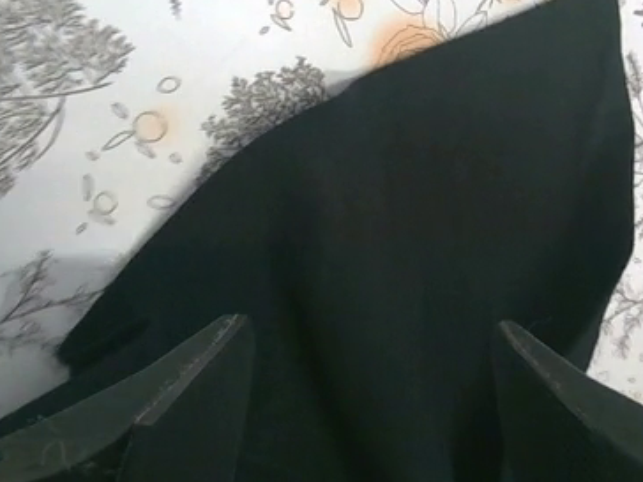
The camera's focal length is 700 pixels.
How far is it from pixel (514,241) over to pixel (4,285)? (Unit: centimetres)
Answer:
18.5 centimetres
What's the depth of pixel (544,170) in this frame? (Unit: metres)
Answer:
0.280 metres
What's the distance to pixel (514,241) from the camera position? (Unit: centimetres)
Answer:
27.8 centimetres
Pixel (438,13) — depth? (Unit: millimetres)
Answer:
250 millimetres
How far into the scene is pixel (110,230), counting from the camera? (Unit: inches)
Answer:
8.2 inches
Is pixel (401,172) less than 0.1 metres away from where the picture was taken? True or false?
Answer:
false
